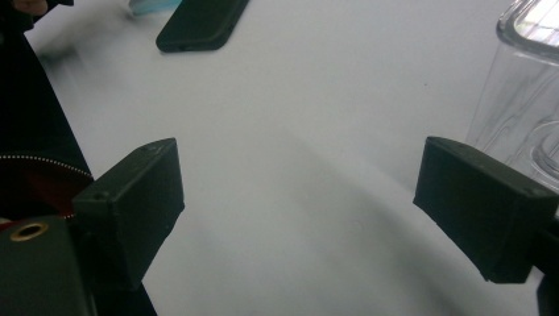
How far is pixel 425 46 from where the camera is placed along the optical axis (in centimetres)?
16.5

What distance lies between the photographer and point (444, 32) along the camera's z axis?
0.542ft

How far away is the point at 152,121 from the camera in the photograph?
222mm

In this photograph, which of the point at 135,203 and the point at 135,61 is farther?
the point at 135,61

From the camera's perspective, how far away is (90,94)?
278 millimetres

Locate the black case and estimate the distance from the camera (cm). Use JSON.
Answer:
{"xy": [201, 23], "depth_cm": 25.2}

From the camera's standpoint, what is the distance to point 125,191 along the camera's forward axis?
0.066 m

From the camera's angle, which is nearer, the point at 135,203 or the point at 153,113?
the point at 135,203

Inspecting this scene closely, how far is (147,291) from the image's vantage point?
151 millimetres

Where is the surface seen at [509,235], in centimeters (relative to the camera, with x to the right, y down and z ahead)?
(5.4, 1.8, 6.6)

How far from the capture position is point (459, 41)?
0.519ft

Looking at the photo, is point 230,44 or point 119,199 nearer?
point 119,199

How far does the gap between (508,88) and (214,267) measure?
166 mm

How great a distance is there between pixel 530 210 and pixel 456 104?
92 millimetres

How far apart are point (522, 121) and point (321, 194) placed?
0.094 meters

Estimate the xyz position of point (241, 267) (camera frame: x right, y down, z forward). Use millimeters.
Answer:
(-18, 53, 139)

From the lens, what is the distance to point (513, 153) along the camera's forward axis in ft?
0.389

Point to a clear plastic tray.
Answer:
[521, 99]

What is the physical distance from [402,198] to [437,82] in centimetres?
6.9
